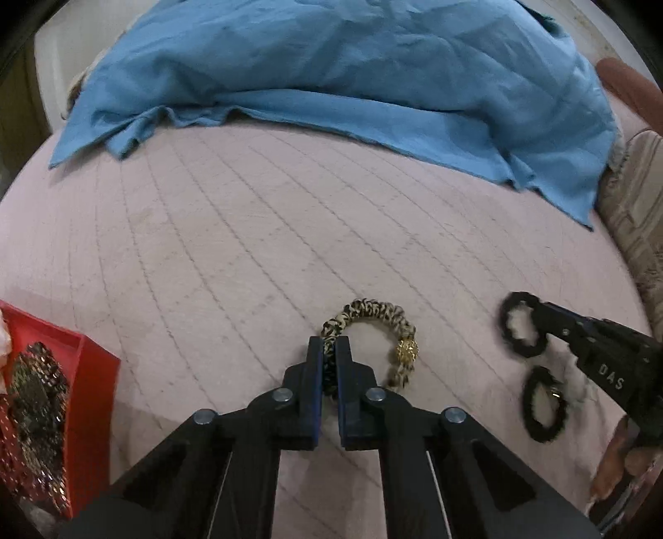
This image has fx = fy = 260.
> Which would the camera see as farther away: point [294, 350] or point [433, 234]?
point [433, 234]
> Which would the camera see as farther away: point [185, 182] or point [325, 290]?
point [185, 182]
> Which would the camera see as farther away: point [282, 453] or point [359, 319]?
point [359, 319]
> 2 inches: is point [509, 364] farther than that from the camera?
yes
